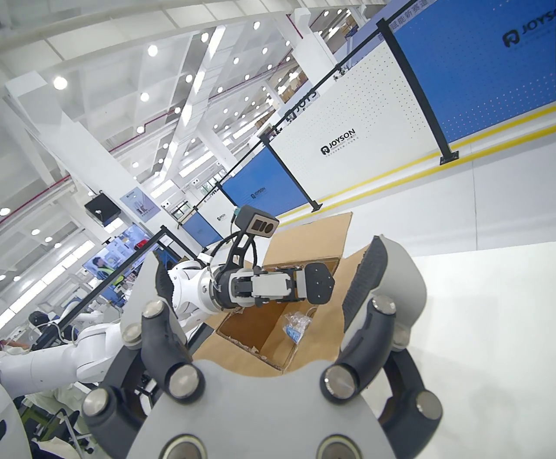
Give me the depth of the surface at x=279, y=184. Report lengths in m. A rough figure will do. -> 2.9 metres
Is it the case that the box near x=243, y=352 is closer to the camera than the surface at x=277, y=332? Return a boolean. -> true
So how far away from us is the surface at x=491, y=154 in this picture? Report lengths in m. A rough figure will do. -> 1.4 metres
